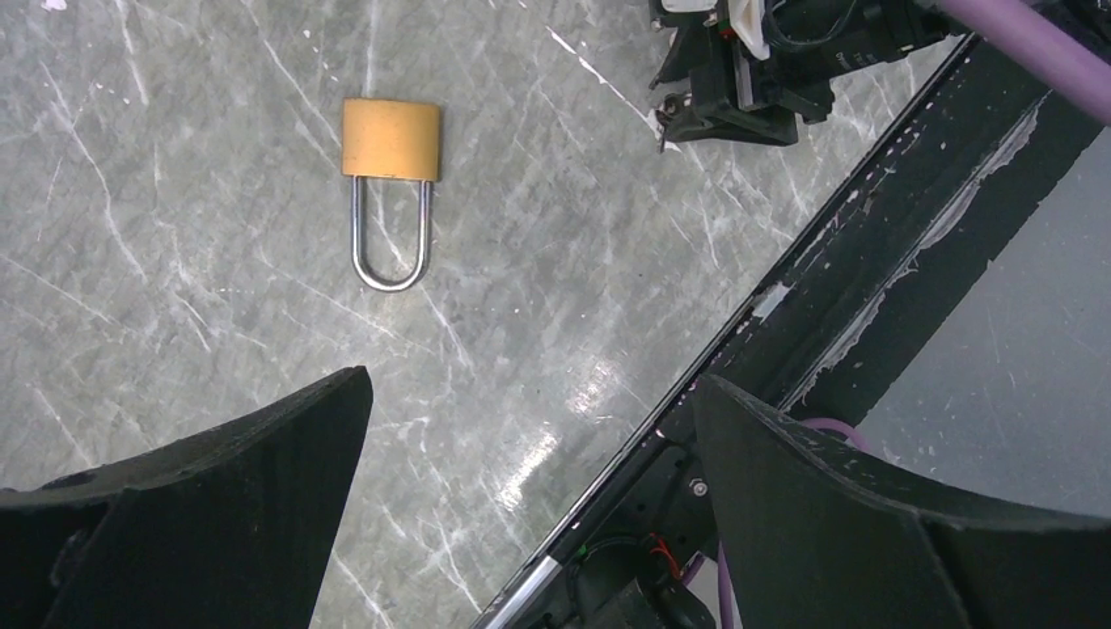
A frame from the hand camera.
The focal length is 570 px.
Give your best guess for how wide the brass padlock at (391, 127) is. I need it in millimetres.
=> 49
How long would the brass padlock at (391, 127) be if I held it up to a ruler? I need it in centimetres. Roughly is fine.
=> 11
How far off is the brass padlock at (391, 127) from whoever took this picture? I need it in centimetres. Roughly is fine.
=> 33
